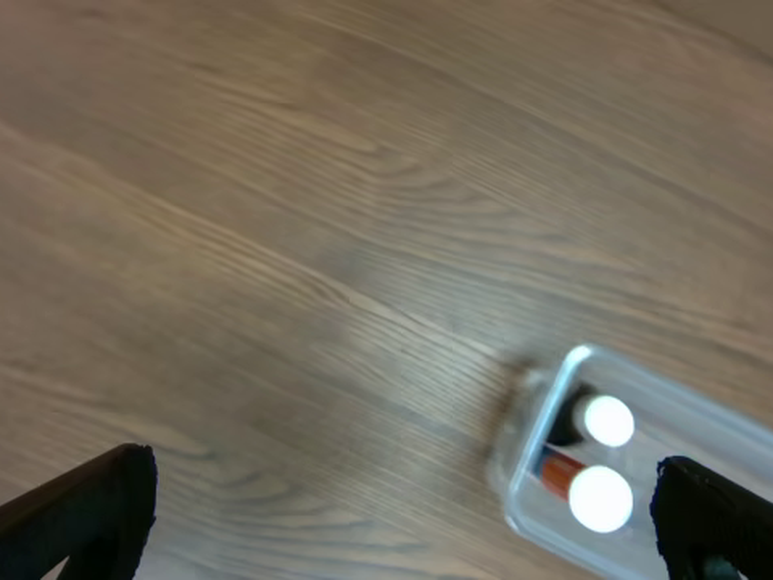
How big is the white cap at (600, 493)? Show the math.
True span ≈ 3.6 cm
Edge pixels: (600, 466), (600, 532)
Span in pixels = 532 - 466 = 66 px
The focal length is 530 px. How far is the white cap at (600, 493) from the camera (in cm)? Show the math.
Distance = focal length × true span / span in pixels = 530 × 3.6 / 66 = 28.9 cm
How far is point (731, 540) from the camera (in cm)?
7.4
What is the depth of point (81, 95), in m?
0.430
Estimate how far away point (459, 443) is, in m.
0.425
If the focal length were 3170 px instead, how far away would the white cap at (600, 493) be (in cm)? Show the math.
Distance = focal length × true span / span in pixels = 3170 × 3.6 / 66 = 172.9 cm
